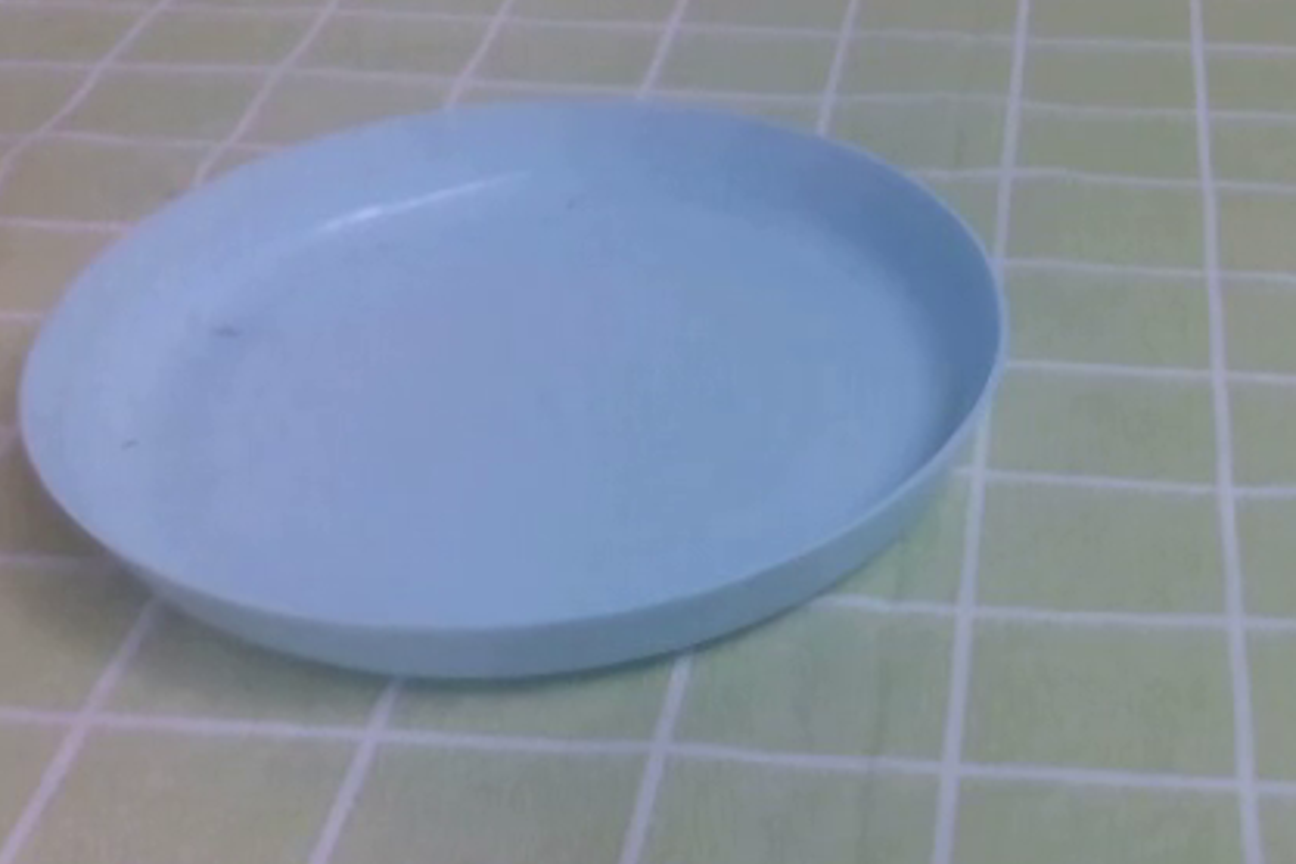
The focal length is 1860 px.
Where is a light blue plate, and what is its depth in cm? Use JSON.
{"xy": [505, 380], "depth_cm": 37.6}
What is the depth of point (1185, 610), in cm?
33.4
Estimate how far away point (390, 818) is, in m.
0.295
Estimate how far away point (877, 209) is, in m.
0.402
